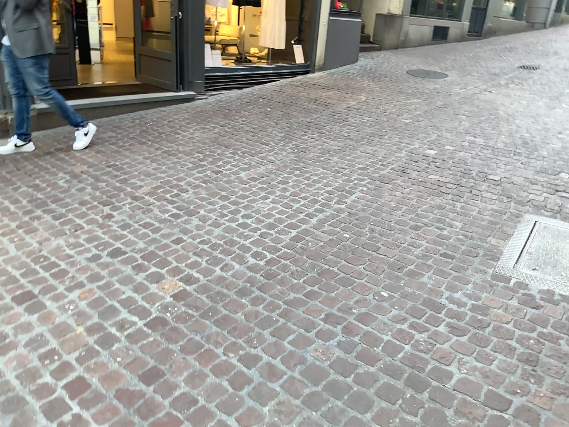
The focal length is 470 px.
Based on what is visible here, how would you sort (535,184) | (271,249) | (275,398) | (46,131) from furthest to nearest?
(46,131), (535,184), (271,249), (275,398)

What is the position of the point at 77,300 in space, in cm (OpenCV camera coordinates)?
(-100, 43, 234)

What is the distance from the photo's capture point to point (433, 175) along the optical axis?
3.97 m

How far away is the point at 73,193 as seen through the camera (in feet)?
11.5

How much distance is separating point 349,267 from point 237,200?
1.13 metres

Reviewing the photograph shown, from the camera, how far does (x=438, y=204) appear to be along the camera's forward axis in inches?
135

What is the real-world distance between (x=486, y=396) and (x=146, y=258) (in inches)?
72.8

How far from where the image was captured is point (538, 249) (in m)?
2.87

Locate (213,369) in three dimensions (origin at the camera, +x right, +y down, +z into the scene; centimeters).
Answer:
(-27, 63, 192)

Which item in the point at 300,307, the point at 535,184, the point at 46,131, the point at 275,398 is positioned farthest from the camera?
the point at 46,131

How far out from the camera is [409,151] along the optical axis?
4543 millimetres

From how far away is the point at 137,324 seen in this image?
2164 mm

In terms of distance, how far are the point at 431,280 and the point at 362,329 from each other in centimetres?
59

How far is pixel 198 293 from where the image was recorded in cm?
240

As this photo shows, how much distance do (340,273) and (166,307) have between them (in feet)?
3.07

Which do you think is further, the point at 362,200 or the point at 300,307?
the point at 362,200

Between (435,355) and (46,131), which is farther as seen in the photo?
(46,131)

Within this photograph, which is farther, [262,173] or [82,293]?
[262,173]

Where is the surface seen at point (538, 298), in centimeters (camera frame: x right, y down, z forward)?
(130, 42, 237)

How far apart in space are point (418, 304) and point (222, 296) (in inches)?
38.3

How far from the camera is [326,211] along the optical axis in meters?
3.32

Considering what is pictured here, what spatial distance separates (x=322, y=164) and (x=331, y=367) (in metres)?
2.48

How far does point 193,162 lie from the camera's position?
4133mm
